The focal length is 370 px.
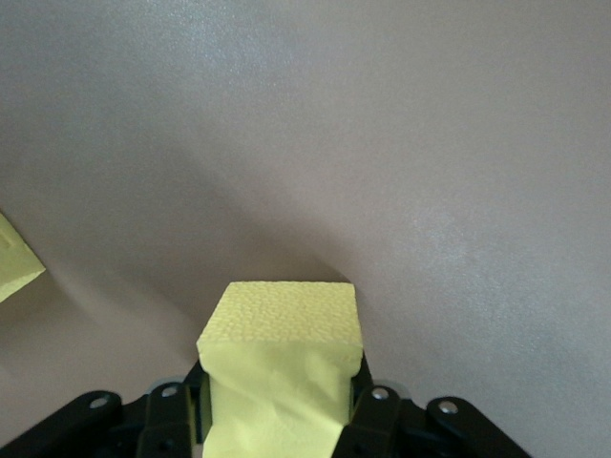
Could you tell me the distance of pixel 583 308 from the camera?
177 mm

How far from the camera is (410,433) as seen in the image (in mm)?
104

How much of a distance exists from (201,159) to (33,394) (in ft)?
0.532

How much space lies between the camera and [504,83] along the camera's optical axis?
0.524ft

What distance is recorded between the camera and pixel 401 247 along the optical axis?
6.92 inches

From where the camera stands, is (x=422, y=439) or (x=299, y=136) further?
(x=299, y=136)

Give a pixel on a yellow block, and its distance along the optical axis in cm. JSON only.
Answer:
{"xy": [279, 366], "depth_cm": 12.3}

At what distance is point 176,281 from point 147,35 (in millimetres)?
115

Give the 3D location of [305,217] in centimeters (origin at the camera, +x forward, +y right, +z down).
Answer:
(17.5, -0.1, -0.8)

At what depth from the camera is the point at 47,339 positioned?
0.195 metres

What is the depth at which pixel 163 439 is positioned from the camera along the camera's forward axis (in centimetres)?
8.7

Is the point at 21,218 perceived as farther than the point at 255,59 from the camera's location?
Yes

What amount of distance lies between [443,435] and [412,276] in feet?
0.286

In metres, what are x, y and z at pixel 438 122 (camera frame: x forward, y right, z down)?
(0.164, 0.058, -0.049)

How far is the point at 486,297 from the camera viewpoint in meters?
0.178

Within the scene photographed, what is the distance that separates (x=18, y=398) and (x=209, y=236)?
145mm

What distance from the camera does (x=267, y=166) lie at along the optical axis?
0.172 m
